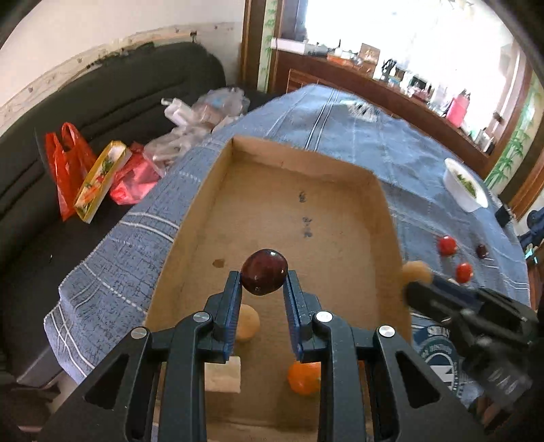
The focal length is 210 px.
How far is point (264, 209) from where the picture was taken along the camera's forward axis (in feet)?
0.76

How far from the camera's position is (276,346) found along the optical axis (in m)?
0.15

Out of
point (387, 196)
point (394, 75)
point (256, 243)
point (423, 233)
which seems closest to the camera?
point (256, 243)

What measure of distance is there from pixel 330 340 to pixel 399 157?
448 millimetres

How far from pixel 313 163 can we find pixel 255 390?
0.26 meters

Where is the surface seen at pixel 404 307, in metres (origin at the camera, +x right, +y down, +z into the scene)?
(0.133, 0.079, 0.149)

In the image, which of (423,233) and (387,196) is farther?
(387,196)

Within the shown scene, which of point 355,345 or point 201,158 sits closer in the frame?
point 355,345

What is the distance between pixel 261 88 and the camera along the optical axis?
4.096 ft

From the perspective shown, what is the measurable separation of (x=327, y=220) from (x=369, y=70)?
0.96m

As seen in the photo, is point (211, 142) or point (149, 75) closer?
point (211, 142)

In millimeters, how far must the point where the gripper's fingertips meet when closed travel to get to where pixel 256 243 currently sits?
75

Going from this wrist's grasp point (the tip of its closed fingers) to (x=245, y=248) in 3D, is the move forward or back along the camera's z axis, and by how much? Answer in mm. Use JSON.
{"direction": "forward", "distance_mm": 69}

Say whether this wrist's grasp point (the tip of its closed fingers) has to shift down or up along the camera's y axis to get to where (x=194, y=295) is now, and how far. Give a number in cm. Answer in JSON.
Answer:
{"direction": "down", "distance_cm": 2.7}

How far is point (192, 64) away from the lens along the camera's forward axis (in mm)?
821

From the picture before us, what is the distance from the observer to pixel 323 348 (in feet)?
0.22

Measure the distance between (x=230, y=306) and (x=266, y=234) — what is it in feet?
0.42

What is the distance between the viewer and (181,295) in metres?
0.16

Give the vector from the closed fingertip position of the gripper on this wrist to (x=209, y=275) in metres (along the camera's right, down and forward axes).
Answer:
(-0.046, 0.012, 0.047)

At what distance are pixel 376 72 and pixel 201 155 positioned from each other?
968 millimetres

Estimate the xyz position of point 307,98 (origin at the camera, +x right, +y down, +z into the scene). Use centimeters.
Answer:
(11.4, -31.2, 44.9)

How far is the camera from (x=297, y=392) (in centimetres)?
11.0

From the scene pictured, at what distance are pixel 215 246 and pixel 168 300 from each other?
0.07m

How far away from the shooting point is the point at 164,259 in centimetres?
16.8

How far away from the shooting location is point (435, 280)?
106 mm

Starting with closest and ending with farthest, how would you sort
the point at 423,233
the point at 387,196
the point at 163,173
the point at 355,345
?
the point at 355,345
the point at 423,233
the point at 387,196
the point at 163,173

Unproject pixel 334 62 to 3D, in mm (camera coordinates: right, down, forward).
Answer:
(330, -722, 700)
